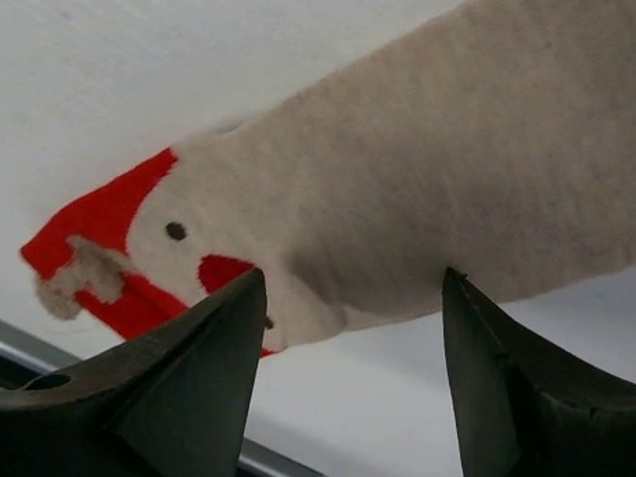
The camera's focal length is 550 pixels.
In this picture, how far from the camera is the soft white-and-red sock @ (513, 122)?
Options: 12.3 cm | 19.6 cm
12.3 cm
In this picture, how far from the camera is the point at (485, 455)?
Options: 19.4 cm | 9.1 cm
9.1 cm
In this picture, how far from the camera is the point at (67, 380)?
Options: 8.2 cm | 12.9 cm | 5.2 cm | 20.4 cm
8.2 cm
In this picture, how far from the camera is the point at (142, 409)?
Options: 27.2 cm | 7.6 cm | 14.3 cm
7.6 cm
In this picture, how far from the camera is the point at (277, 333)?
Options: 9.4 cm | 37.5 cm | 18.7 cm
18.7 cm
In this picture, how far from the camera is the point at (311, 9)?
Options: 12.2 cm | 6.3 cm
12.2 cm
